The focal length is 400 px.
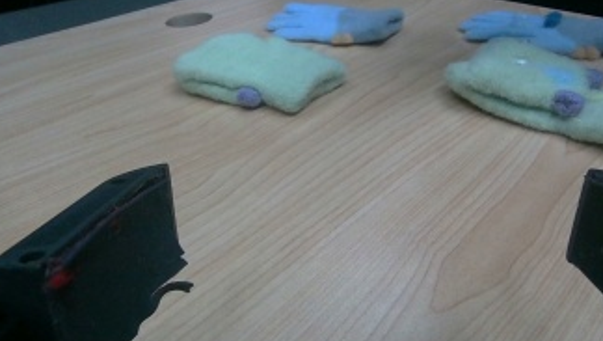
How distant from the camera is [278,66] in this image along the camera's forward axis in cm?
27.6

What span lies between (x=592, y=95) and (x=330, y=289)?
0.18 meters

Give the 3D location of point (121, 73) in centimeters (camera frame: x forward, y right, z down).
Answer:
(34.0, -14.6, -7.9)

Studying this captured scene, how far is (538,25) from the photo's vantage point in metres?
0.32

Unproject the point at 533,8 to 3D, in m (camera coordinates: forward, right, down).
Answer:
(0.392, 0.238, -0.166)

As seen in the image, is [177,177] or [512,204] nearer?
[512,204]

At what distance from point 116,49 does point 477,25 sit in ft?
1.09

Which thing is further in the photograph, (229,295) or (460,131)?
(460,131)

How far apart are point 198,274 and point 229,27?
312mm

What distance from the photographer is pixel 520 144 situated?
0.21m

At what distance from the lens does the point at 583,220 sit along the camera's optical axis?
0.262 ft

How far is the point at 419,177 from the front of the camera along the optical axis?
19.9cm

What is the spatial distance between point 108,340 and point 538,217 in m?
0.17

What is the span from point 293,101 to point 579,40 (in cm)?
23.1

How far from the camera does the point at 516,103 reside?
0.740ft

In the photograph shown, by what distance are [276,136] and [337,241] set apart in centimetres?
9.1

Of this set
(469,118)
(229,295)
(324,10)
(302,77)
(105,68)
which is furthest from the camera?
(324,10)

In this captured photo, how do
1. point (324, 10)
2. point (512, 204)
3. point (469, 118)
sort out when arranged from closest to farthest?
1. point (512, 204)
2. point (469, 118)
3. point (324, 10)

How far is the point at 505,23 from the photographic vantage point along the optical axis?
33.6 centimetres

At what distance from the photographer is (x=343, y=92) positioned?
0.28 m

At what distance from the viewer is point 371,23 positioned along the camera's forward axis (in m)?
0.34

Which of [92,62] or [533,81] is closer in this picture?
[533,81]

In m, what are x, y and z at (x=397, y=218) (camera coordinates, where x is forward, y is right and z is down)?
(0.178, 0.043, 0.022)
